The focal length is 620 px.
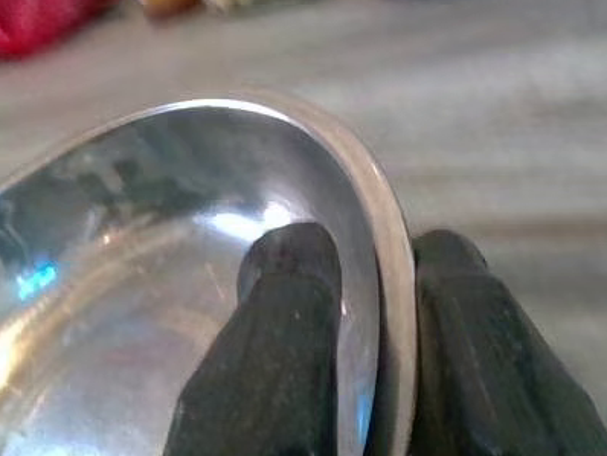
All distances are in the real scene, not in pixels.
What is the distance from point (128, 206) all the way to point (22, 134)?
0.236 metres

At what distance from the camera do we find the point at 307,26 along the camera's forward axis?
14.14 inches

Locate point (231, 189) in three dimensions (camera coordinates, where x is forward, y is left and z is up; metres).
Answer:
(0.166, 0.019, 0.010)

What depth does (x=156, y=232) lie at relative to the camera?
180 mm

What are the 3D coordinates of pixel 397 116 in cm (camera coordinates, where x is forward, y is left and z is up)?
(24.9, -3.8, 4.5)

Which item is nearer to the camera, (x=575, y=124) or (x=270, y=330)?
(x=270, y=330)

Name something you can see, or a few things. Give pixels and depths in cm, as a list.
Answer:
- steel bowl (118, 378): 16.4 cm

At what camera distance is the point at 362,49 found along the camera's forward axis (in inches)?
12.21

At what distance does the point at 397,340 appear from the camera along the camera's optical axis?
0.265 feet

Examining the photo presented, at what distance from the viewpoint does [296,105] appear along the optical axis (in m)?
0.136

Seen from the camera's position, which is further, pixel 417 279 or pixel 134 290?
pixel 134 290

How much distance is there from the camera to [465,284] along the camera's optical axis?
7.7cm

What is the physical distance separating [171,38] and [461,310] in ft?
1.295

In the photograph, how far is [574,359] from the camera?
139 mm

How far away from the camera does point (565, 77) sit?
231 millimetres

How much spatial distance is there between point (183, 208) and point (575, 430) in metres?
0.133

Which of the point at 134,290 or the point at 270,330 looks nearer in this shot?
the point at 270,330

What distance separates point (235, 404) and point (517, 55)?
0.235 meters
